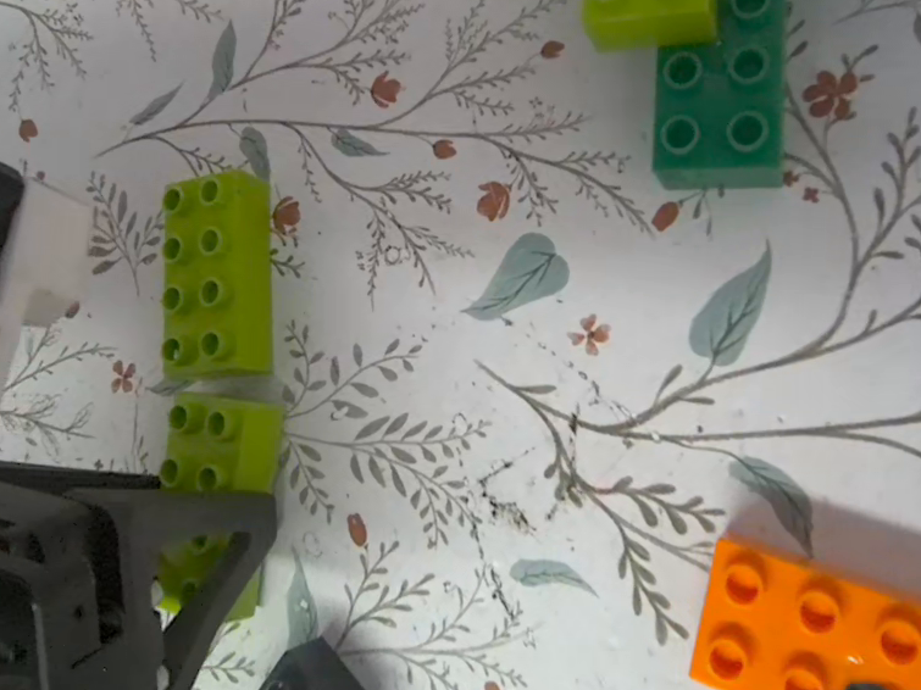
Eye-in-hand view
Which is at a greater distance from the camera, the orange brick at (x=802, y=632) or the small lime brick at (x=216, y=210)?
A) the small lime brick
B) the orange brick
A)
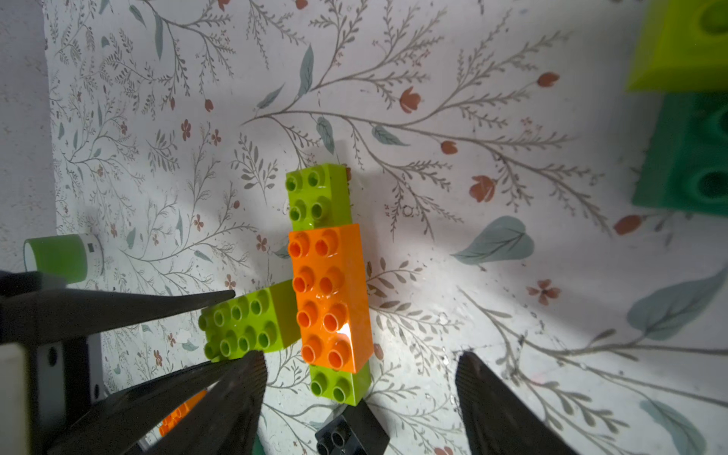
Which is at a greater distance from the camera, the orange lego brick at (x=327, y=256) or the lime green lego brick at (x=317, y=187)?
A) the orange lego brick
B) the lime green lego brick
B)
